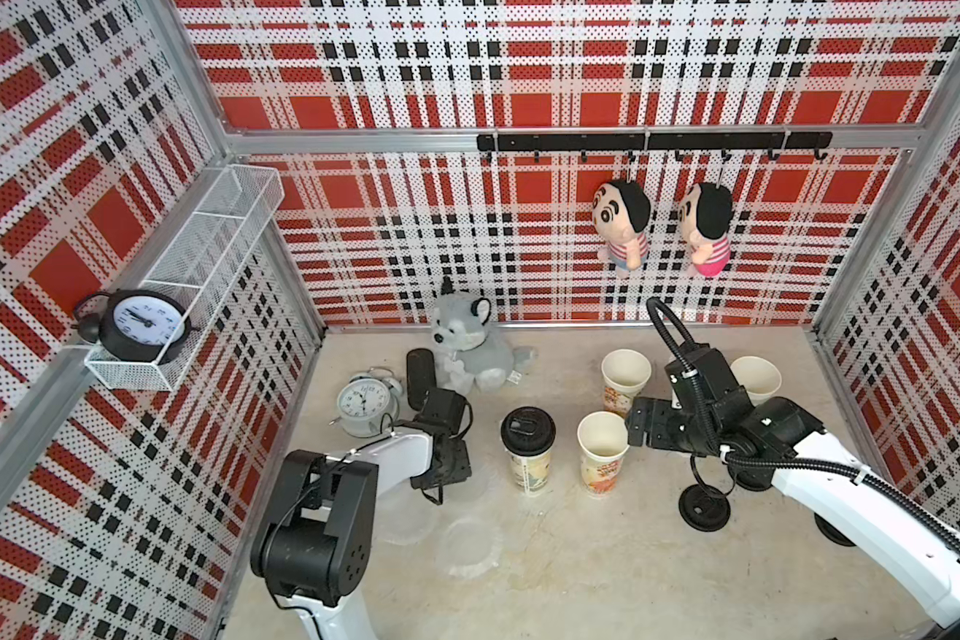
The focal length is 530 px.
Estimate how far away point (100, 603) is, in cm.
67.3
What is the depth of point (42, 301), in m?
0.60
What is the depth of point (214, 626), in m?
0.87
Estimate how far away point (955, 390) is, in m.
0.88
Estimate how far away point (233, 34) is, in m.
0.81
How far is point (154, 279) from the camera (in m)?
0.71
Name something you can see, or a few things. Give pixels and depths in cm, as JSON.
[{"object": "black glasses case", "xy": [419, 362], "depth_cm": 115.0}, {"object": "black hook rail", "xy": [772, 141], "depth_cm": 90.4}]
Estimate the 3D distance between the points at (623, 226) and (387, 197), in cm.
45.3
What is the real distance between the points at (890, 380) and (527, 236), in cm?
77.8
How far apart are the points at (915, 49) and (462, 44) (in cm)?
70.1
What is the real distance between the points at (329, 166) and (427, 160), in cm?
17.8
